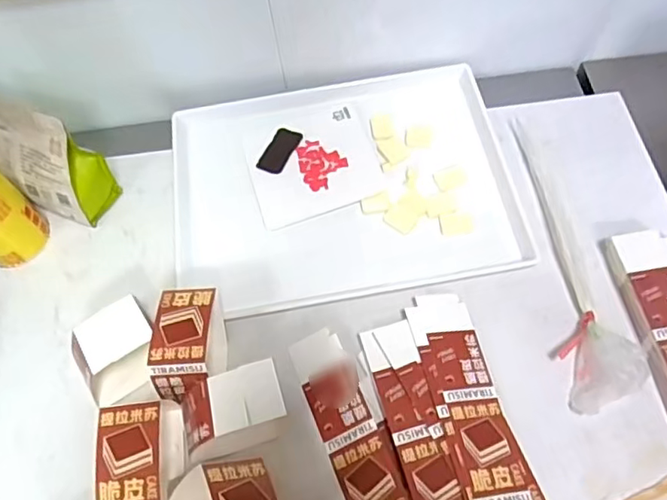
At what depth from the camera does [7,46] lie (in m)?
0.747

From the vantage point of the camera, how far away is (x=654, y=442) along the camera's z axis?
580 mm

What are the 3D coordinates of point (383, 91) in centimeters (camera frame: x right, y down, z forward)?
(7.2, -22.7, 82.7)

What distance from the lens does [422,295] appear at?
0.677 meters

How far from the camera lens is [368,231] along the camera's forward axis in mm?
731

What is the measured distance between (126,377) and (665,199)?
0.686 m

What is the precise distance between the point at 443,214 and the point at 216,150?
1.051ft

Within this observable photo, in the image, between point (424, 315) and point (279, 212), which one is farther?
point (279, 212)

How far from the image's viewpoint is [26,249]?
0.744 metres

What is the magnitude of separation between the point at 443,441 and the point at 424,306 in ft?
0.503

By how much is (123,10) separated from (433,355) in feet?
1.999

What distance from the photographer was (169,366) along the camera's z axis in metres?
0.586

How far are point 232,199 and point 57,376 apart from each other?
297mm

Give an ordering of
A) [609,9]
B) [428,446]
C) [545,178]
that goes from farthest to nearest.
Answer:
[609,9], [545,178], [428,446]

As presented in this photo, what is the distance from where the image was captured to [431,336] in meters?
0.642

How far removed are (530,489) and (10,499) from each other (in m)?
0.537

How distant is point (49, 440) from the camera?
63.9cm

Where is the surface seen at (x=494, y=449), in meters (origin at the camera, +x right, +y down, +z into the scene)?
(0.161, 0.200, 0.581)

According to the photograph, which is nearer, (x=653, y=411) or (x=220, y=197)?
(x=653, y=411)

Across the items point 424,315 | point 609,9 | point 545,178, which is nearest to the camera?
point 424,315

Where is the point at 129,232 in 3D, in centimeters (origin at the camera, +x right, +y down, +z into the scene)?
(-27.0, -2.3, 76.3)

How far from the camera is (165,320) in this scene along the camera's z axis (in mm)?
613
